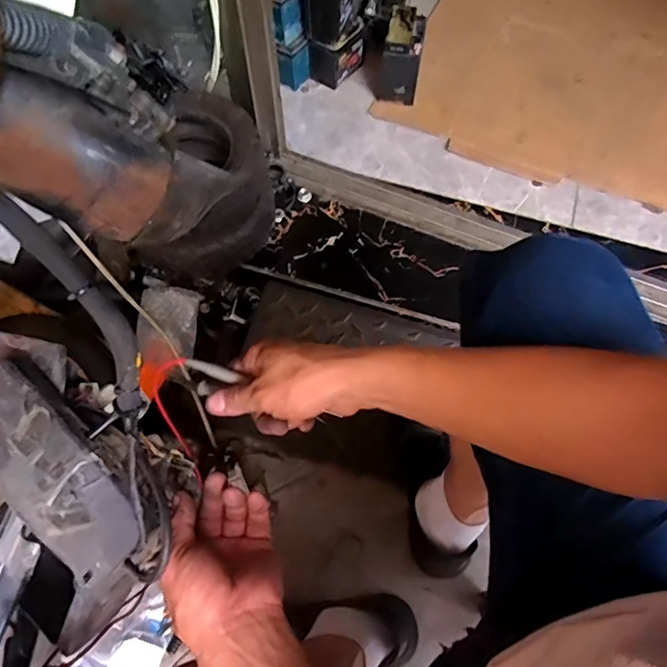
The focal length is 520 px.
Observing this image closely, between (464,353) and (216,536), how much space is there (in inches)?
10.69

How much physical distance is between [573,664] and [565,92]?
3.798 ft

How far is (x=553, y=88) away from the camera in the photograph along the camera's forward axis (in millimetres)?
1147

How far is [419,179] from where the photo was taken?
99.4 cm

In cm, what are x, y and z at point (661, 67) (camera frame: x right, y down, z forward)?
(75.4, -61.3, 118.2)

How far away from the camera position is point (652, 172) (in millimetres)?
1036

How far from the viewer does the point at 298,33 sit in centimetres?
103.0

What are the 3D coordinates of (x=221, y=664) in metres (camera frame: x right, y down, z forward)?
(-0.077, 0.228, 0.364)

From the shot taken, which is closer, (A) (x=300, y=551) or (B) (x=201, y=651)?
(B) (x=201, y=651)

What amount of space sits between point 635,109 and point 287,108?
29.63 inches

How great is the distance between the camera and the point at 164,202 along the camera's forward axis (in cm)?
45.8

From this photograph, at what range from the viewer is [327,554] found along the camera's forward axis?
2.544 feet

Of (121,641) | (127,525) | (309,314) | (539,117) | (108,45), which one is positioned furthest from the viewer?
(539,117)

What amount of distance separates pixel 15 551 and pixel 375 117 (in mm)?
984

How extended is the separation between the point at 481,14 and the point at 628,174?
0.52 m

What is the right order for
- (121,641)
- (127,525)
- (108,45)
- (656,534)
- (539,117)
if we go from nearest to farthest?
(127,525), (656,534), (108,45), (121,641), (539,117)

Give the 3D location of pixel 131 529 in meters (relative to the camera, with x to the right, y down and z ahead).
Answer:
(-0.138, 0.134, 0.361)

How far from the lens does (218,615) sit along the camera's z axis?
14.90 inches

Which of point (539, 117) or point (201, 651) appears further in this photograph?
point (539, 117)

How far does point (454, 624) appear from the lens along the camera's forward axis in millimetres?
734

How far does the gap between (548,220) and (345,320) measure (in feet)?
1.42

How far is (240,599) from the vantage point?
0.39 metres

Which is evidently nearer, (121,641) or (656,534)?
(656,534)
